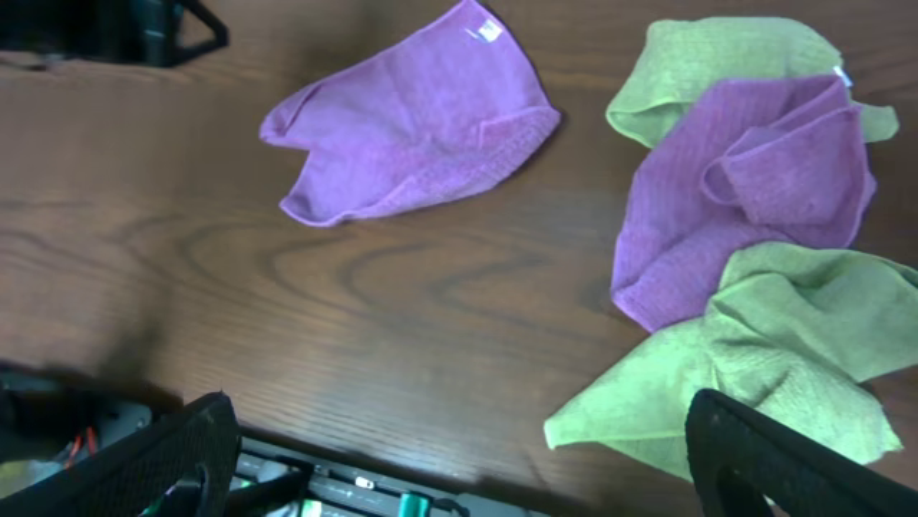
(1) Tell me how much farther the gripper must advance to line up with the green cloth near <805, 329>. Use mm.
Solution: 209 millimetres
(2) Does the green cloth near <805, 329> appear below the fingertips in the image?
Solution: No
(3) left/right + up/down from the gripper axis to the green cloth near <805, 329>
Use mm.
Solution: Right 250 millimetres, down 114 millimetres
